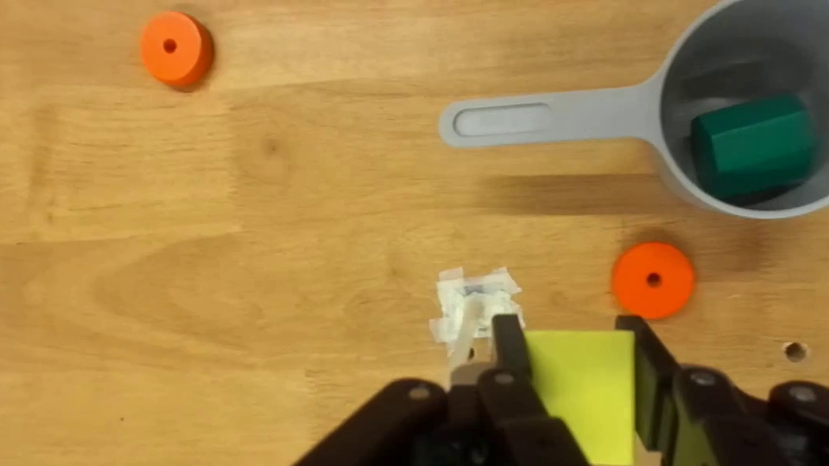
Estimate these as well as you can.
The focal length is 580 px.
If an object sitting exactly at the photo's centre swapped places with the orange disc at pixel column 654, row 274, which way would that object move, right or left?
Right.
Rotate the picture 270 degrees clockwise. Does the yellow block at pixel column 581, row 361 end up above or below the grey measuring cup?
Below.
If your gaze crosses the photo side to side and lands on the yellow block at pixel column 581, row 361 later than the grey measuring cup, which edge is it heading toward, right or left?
Left.
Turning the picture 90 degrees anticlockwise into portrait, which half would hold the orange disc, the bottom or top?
Top.
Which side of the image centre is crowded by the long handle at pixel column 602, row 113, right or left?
Right.
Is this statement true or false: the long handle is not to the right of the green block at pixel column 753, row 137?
True.
